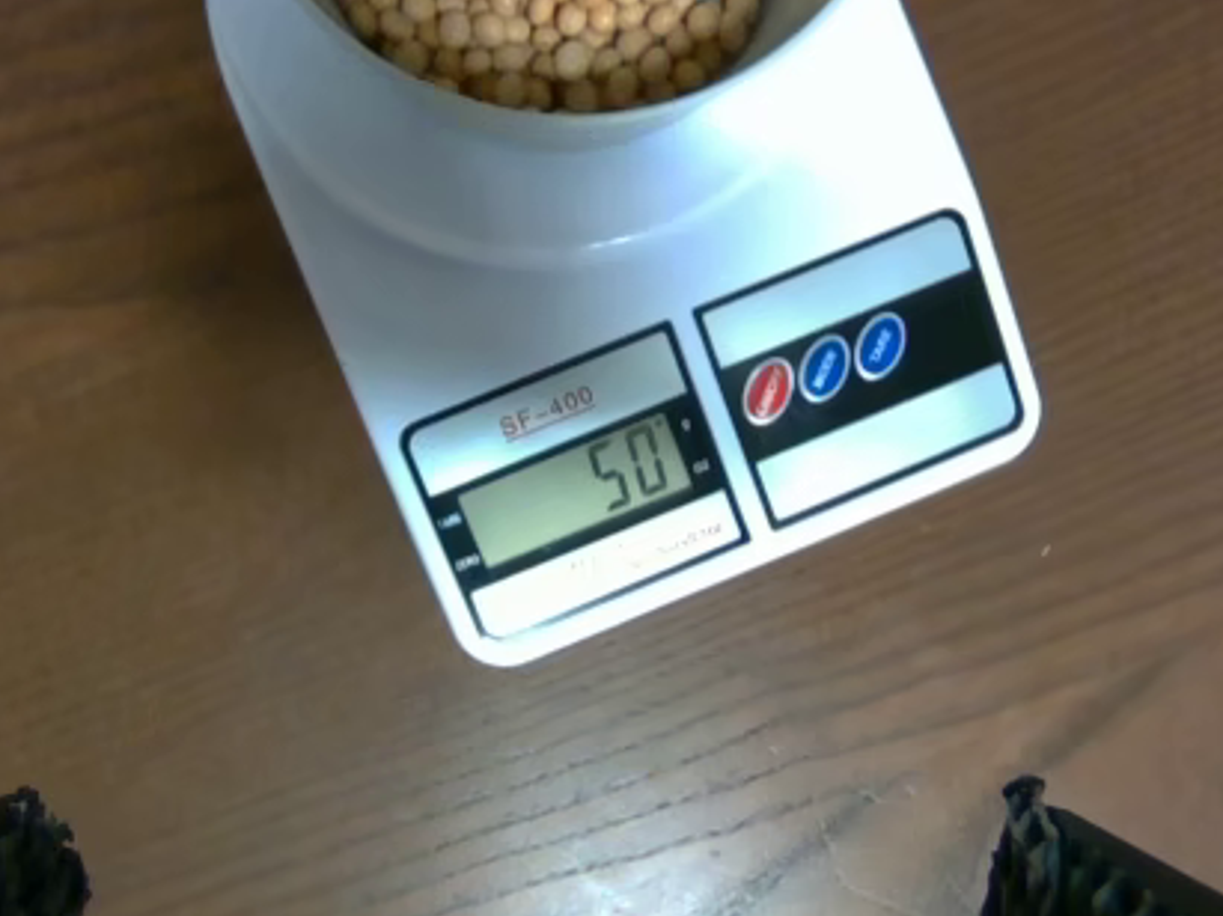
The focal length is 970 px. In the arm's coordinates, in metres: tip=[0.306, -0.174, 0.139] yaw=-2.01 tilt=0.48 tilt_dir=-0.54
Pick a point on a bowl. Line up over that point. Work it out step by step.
Bowl: at (560, 132)
Where the gripper would land: (500, 670)
Offset right in the picture ≈ 0.008 m
Offset up in the picture ≈ 0.109 m
Picture right, in the arm's axes = (cos(yaw), sin(yaw)) = (cos(-2.01), sin(-2.01)) = (-0.425, -0.905)
Picture up, in the arm's axes = (-sin(yaw), cos(yaw)) = (0.905, -0.425)
Move = offset right × picture right + offset up × picture up = 0.008 × (-0.425, -0.905) + 0.109 × (0.905, -0.425) = (0.095, -0.054) m
New position = tip + move = (0.306, -0.174) + (0.095, -0.054) = (0.401, -0.228) m
Distance to move = √(0.095² + (-0.054)²) = 0.109 m
Lined up already (within 0.02 m)? 0.109 ≥ 0.02, so no
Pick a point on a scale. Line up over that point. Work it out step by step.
Scale: at (888, 194)
Where the gripper would land: (500, 670)
Offset right in the picture ≈ 0.087 m
Offset up in the picture ≈ 0.114 m
Picture right, in the arm's axes = (cos(yaw), sin(yaw)) = (cos(-2.01), sin(-2.01)) = (-0.425, -0.905)
Picture up, in the arm's axes = (-sin(yaw), cos(yaw)) = (0.905, -0.425)
Move = offset right × picture right + offset up × picture up = 0.087 × (-0.425, -0.905) + 0.114 × (0.905, -0.425) = (0.066, -0.127) m
New position = tip + move = (0.306, -0.174) + (0.066, -0.127) = (0.372, -0.301) m
Distance to move = √(0.066² + (-0.127)²) = 0.143 m
Lined up already (within 0.02 m)? 0.143 ≥ 0.02, so no
